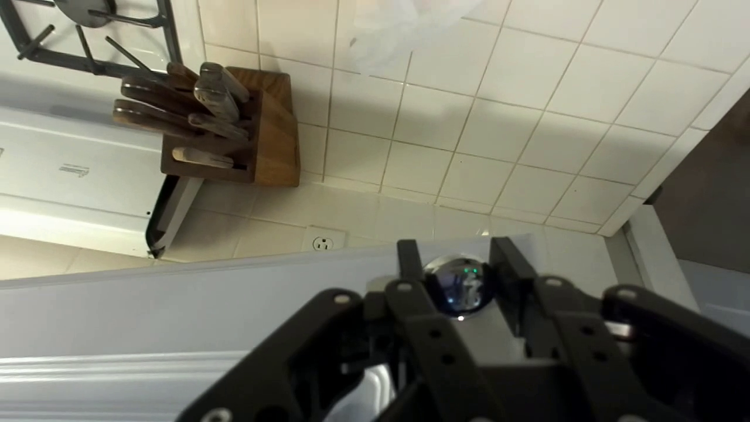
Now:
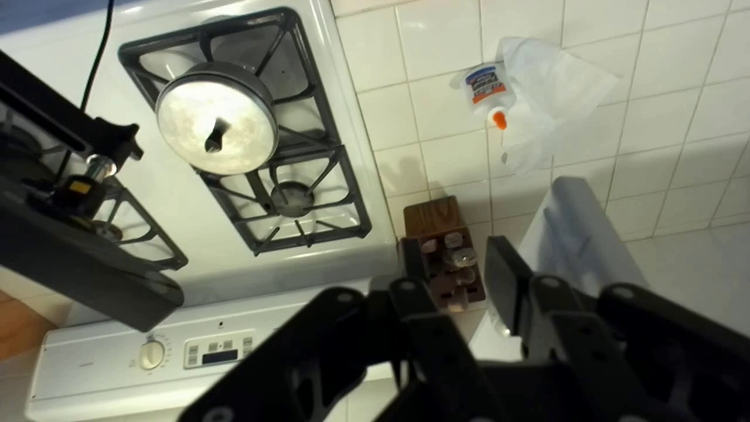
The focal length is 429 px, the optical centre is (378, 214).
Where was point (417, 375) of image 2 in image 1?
on the gripper
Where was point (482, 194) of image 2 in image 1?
[321, 87]
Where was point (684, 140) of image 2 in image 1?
[545, 107]
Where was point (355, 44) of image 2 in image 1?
out of view
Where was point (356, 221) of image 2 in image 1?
[166, 62]
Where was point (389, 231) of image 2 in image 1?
hidden
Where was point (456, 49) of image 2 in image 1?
out of view
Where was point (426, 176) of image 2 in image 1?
[258, 31]
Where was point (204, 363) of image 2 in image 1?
out of view
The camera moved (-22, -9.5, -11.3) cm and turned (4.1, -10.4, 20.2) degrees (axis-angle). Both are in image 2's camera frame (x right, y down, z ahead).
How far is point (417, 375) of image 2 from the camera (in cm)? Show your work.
In image 1: it moves with the camera, so can't triangulate
Depth by eye ≈ 8.9 cm
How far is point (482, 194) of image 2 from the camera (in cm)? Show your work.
In image 1: (321, 87)
Lens distortion: small
Without the rotation = (321, 87) rotated by (-4.1, 10.4, -20.2) degrees = (364, 134)
Shift in x = 364 − 482 = -118 px
Pixels from centre = 364 − 378 = -14 px
Depth = (focal length × move right − pixels from centre × move ahead) / shift = (429 × (-22) − (-14) × (-11.3)) / (-118) = (-9438 − 158.2) / (-118) = -9596.2 / (-118) = 81.3 cm
